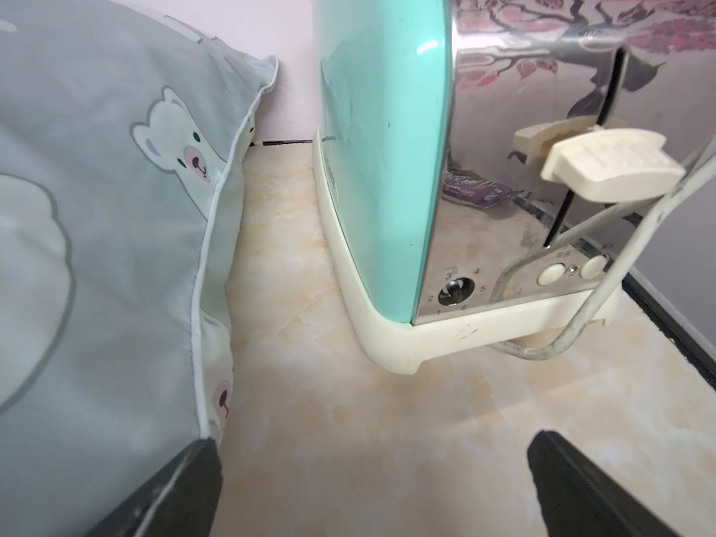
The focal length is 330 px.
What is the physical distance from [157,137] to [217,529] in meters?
0.19

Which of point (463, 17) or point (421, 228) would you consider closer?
point (463, 17)

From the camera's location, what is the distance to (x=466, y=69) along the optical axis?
99mm

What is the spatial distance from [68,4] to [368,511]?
300 mm

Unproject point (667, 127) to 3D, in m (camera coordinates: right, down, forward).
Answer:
(0.119, -0.050, 0.119)

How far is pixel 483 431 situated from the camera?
18.2 centimetres

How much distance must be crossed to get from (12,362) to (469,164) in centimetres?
14.6

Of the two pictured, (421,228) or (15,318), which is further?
(421,228)

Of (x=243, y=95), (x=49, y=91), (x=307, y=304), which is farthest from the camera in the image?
(x=243, y=95)

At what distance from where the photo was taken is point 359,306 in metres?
0.20

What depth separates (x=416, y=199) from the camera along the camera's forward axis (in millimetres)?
127

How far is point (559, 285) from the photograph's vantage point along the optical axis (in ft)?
0.59

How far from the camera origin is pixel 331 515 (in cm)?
15.9

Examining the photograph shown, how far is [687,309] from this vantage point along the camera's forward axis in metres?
0.29

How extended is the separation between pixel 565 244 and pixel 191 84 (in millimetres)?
258

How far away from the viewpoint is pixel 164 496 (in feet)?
0.25

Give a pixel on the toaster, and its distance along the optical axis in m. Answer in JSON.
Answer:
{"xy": [375, 161], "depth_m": 0.136}

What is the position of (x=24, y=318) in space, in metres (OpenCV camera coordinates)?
(-0.092, 0.013, 0.099)
